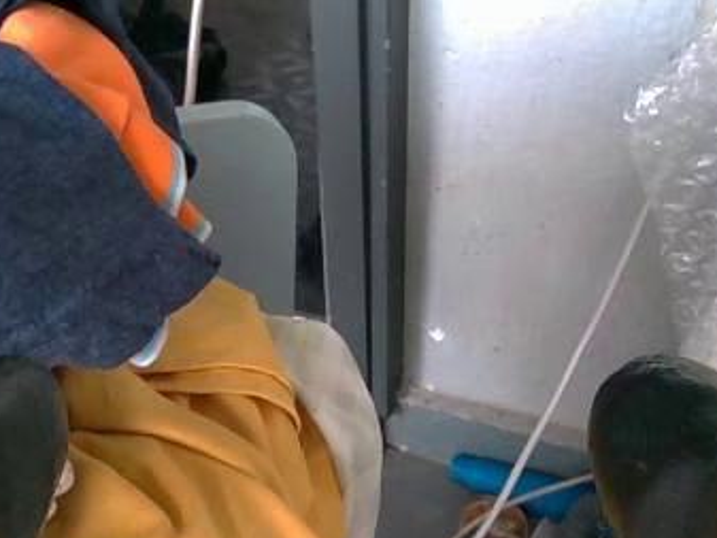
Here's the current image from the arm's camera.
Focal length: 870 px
**Question:** Is the point at column 3, row 373 or is the point at column 564, row 530 the farther one from the camera?
**Answer:** the point at column 564, row 530

**Question:** Is the point at column 9, row 419 or is the point at column 111, row 3 the farther one from the camera?
**Answer:** the point at column 111, row 3

**Question:** Is the point at column 432, row 220 or is the point at column 215, row 509 the farther one from the camera?
**Answer:** the point at column 432, row 220

